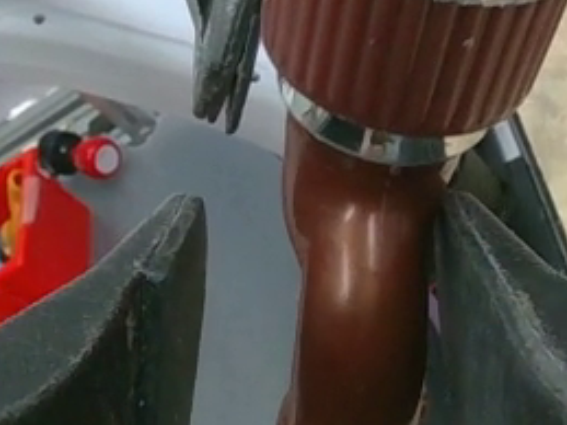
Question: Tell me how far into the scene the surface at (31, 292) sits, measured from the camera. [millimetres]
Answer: 716 mm

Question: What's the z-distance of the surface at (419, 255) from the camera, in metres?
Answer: 0.129 m

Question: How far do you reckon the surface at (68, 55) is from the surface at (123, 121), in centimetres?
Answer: 37.6 cm

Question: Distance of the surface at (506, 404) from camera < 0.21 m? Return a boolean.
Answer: True

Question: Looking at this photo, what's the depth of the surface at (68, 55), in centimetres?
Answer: 47.3 cm

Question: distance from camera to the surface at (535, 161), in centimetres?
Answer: 57.3 cm

